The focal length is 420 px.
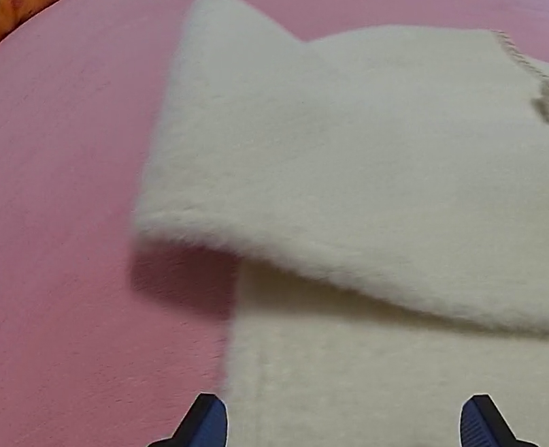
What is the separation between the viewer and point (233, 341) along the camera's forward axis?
0.153 meters

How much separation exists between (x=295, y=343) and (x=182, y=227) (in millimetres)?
60

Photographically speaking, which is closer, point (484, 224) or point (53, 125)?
point (484, 224)

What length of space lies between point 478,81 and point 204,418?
0.301 metres

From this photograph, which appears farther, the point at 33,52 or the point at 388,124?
the point at 33,52

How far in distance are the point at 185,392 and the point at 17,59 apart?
459mm

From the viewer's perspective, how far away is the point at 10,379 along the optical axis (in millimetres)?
165

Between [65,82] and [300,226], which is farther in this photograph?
[65,82]

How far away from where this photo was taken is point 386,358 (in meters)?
0.146

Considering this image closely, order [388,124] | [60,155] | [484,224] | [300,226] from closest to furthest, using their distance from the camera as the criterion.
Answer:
[300,226], [484,224], [388,124], [60,155]

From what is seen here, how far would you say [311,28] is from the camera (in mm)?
371

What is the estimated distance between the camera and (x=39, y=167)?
26.4cm

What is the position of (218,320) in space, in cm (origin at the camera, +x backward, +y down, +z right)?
(-16.9, 3.9, -2.4)

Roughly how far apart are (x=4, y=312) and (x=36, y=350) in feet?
0.121

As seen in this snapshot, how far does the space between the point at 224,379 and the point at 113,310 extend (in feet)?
0.240

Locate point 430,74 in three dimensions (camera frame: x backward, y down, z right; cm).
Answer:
(-28.7, -11.6, 11.2)

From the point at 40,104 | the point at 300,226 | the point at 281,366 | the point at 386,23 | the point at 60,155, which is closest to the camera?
the point at 281,366

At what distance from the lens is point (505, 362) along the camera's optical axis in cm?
14.1

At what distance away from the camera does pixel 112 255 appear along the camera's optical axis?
207 mm

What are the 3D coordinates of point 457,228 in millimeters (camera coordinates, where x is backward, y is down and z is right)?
(-186, 1, 86)

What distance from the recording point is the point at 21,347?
17.6 cm

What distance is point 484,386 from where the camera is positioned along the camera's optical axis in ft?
0.442

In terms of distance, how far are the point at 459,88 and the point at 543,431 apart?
24.0 cm
